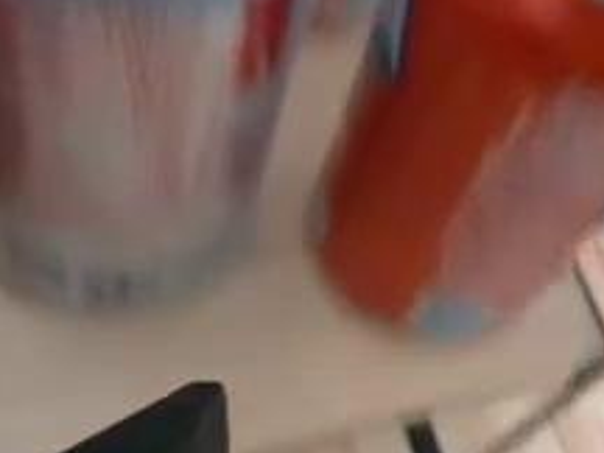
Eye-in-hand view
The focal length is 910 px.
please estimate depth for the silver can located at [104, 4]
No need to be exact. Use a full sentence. The distance between the lens and the silver can located at [104, 4] is 13 centimeters.
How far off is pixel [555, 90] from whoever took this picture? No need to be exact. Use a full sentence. Pixel [555, 90] lies at roughly 14 centimeters from the camera.
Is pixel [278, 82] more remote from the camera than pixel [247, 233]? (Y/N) N
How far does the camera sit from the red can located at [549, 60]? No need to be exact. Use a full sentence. Along the camera's viewing axis, the red can located at [549, 60] is 14 centimeters out.
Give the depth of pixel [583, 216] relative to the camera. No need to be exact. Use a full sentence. Measured from the camera, pixel [583, 216] is 18 centimeters away.
